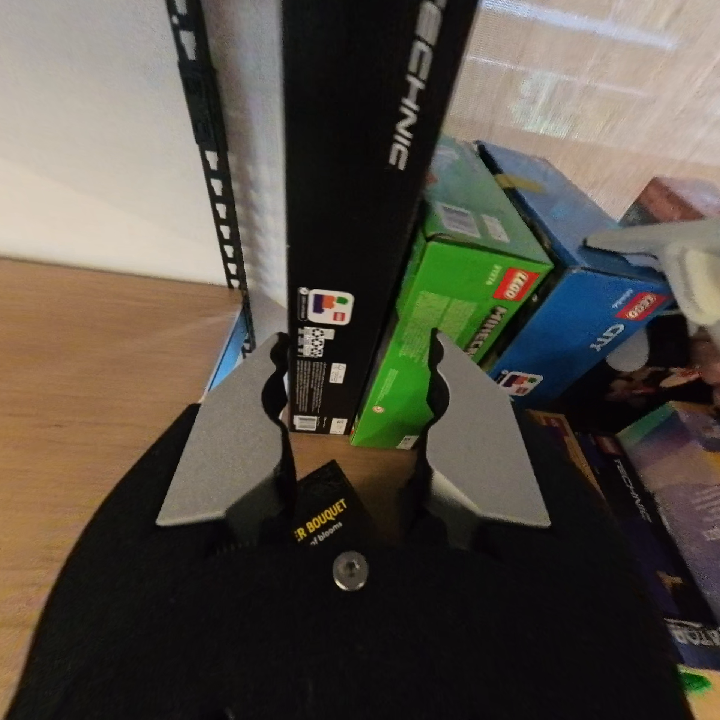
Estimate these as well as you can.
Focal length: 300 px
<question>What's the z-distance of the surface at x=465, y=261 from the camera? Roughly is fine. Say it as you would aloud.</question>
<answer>Seventeen centimetres</answer>
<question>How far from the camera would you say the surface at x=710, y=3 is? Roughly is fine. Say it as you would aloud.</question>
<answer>Twenty-seven centimetres</answer>
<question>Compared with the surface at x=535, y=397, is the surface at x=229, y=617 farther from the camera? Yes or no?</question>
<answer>No</answer>
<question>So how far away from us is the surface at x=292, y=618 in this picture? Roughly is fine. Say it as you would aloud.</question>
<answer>Five centimetres</answer>
